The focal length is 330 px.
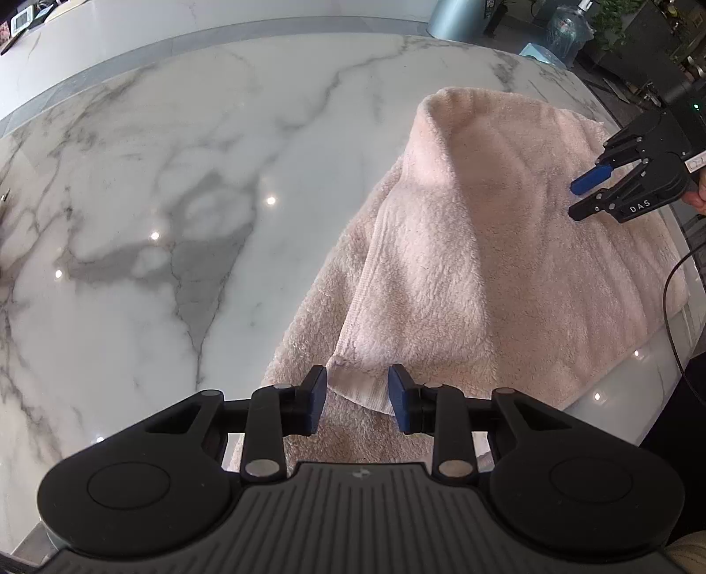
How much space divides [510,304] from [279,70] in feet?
0.972

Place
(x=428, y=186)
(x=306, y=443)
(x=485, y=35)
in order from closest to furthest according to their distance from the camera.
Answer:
(x=306, y=443) < (x=428, y=186) < (x=485, y=35)

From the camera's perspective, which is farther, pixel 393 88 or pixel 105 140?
pixel 393 88

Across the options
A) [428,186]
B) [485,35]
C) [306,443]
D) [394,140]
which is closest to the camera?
[306,443]

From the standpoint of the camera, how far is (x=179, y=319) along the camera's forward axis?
6.82 inches

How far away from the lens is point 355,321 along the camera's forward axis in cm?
16.7

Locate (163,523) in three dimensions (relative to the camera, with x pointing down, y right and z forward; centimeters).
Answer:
(3.9, -3.3, 3.9)

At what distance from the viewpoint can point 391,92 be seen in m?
0.280

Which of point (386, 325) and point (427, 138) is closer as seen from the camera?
point (386, 325)

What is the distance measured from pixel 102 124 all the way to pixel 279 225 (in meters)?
0.217

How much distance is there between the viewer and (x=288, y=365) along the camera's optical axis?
0.529ft

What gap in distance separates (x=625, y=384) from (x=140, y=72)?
1.906 feet

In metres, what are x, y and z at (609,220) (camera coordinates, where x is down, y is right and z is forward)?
(-0.086, 0.290, 0.295)

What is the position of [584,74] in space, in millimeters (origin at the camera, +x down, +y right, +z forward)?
(-1559, 1597, 1529)

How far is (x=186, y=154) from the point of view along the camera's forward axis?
21.0cm

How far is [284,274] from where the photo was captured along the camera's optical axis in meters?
0.197

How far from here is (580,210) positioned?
260 millimetres

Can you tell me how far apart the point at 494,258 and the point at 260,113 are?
221 mm

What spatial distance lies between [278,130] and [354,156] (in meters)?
0.066

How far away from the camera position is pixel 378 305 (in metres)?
0.170

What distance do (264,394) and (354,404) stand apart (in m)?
0.082

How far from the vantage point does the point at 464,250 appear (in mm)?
178
